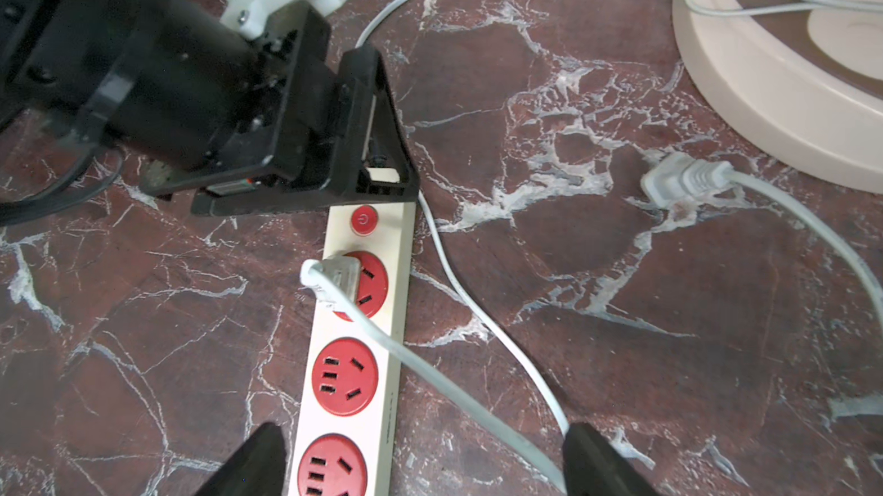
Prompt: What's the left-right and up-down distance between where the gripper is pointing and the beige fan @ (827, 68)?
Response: 20.7 cm right, 6.9 cm up

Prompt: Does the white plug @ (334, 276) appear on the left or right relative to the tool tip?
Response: left

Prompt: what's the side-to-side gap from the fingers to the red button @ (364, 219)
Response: 3.7 cm left

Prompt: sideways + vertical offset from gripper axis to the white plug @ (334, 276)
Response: 4.8 cm left, 2.2 cm down

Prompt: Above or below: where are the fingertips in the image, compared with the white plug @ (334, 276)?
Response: below

